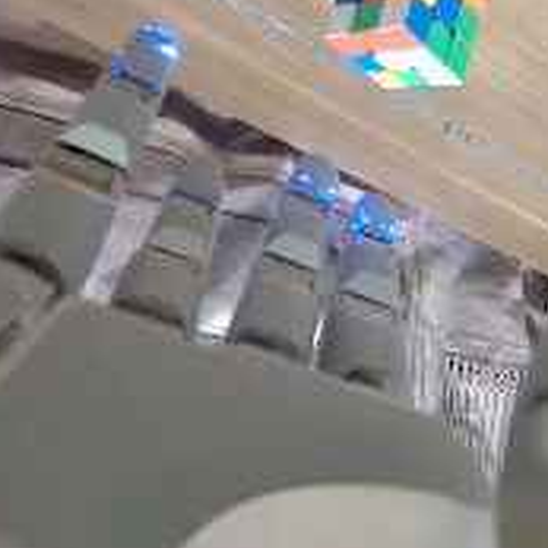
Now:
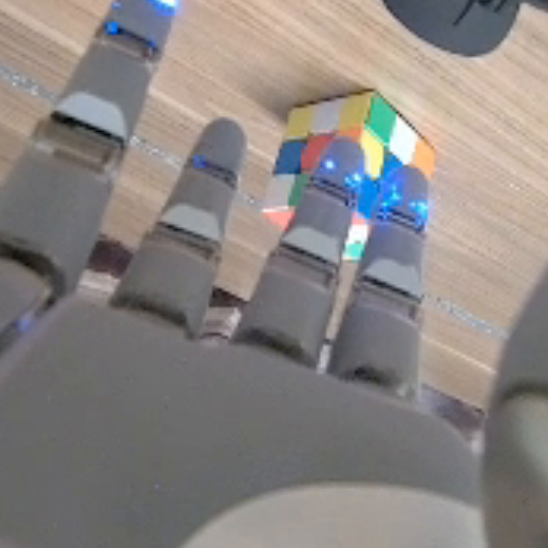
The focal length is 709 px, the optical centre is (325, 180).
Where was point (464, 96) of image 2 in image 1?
out of view
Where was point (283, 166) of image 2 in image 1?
out of view
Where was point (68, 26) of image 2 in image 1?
out of view
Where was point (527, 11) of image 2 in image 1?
out of view
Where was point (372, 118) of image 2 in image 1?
out of view
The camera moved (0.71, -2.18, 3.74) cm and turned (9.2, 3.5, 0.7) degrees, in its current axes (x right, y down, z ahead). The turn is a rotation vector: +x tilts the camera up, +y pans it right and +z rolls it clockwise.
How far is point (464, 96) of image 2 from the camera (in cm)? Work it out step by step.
Same point in image 1: out of view, so can't triangulate
Depth ≈ 30.8 cm
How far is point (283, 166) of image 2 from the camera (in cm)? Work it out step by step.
Same point in image 1: out of view, so can't triangulate
Depth ≈ 34.5 cm
